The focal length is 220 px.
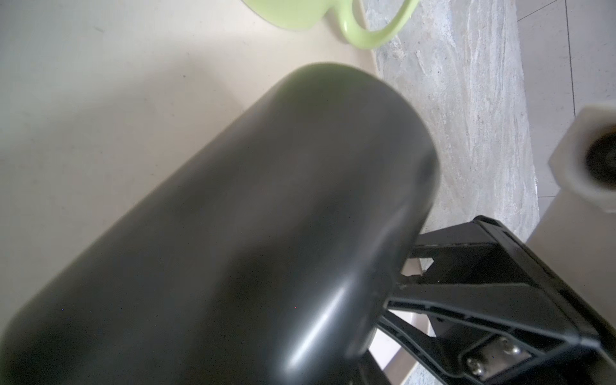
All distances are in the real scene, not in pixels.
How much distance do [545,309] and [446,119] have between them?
0.207 metres

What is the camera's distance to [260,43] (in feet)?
0.399

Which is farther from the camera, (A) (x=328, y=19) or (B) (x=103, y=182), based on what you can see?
(A) (x=328, y=19)

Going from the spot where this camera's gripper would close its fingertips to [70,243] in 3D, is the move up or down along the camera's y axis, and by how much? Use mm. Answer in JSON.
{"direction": "up", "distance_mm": 38}

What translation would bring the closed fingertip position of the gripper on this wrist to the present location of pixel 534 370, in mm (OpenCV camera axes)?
(108, 18, 2)

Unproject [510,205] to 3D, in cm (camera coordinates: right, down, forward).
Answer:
(34.0, 0.1, 34.3)

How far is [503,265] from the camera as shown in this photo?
0.115m

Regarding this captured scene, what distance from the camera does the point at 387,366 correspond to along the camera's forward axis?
0.573 feet

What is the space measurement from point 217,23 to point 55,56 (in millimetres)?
67

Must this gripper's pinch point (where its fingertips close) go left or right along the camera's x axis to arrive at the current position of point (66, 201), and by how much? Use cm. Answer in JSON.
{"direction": "left", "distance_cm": 8.6}

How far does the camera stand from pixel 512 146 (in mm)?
350

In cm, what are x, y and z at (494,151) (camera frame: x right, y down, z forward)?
(28.4, -7.2, 30.9)

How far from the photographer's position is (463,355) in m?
0.112

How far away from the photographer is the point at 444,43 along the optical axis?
23.7 centimetres

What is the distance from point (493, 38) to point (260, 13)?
0.377 metres

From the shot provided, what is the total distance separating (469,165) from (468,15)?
17.5cm

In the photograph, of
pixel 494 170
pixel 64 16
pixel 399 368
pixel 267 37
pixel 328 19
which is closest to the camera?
pixel 64 16

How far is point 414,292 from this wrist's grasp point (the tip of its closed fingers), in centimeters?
5.9

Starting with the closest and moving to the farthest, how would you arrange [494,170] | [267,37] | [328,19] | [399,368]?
[267,37]
[328,19]
[399,368]
[494,170]

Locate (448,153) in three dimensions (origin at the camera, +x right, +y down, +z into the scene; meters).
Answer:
(0.168, -0.054, 0.239)

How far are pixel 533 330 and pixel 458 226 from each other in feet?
0.191

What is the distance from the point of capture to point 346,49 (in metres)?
0.156

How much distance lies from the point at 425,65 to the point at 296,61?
16.3 cm

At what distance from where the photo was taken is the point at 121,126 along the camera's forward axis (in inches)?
3.52

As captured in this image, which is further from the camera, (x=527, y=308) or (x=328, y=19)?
(x=328, y=19)

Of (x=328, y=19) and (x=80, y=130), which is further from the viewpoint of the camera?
(x=328, y=19)

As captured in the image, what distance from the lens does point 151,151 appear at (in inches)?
3.74
